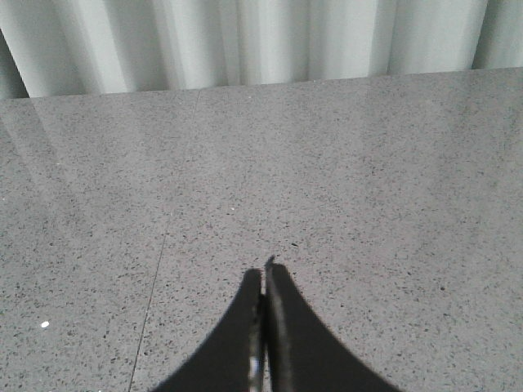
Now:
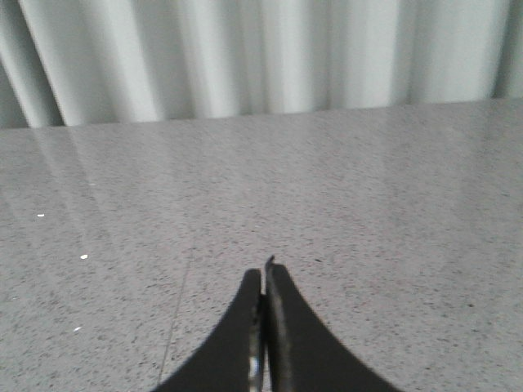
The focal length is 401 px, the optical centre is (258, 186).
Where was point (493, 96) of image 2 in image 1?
[472, 67]
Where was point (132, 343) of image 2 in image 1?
[104, 338]
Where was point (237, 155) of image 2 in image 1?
[212, 131]
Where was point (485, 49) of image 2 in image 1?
[467, 17]
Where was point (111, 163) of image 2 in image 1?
[78, 140]
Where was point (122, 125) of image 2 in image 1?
[89, 97]
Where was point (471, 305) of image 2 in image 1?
[442, 289]
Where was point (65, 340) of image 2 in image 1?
[33, 336]
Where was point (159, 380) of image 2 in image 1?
[133, 376]
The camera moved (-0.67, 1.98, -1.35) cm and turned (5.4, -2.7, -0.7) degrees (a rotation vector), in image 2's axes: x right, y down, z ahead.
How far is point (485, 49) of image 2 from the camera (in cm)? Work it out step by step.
Match in image 1: (467, 17)
Lens distortion: small
Corrected for the turn = (467, 17) rotated by (-5.4, 2.7, 0.7) degrees = (486, 59)
Disparity in y = 59 - 49 = 10 px
Pixels from centre = 59 - 186 = -127 px
Depth = (focal length * move down - pixels from centre * move ahead) / disparity = (401 * 1.98 - (-127) * (-1.35)) / 10 = (793.98 - 171.45) / 10 = 622.53 / 10 = 62.3 cm
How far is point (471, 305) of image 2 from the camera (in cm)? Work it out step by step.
Match in image 1: (442, 289)
Lens distortion: small
Corrected for the turn = (442, 289) rotated by (-5.4, 2.7, 0.7) degrees = (470, 336)
Disparity in y = 336 - 305 = 31 px
Pixels from centre = 336 - 186 = 150 px
Depth = (focal length * move down - pixels from centre * move ahead) / disparity = (401 * 1.98 - 150 * (-1.35)) / 31 = (793.98 - (-202.5)) / 31 = 996.48 / 31 = 32.1 cm
